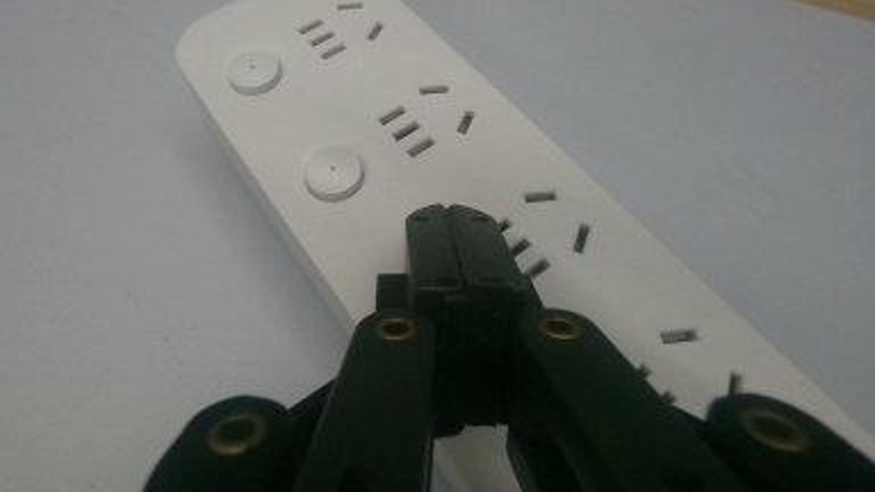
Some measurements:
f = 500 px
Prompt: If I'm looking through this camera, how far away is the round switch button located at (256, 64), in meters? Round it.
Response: Roughly 0.14 metres.

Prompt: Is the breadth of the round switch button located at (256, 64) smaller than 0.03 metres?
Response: Yes.

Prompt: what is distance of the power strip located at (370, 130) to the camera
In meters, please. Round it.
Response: Its depth is about 0.13 metres.

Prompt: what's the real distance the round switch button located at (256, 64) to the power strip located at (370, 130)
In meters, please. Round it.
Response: Looks like 0.04 metres.

